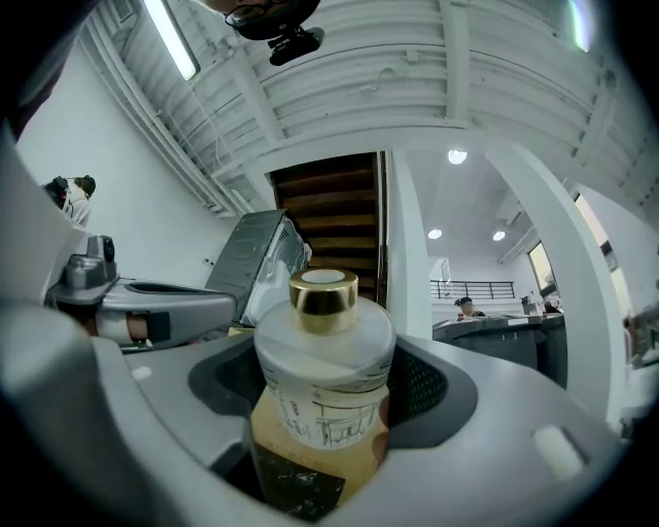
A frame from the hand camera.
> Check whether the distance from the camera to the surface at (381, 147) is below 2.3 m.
Yes
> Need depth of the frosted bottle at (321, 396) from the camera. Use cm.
4.9 cm
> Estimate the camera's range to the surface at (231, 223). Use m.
2.560 m
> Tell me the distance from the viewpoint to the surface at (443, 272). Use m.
5.323 m
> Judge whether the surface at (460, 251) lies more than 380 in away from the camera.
No
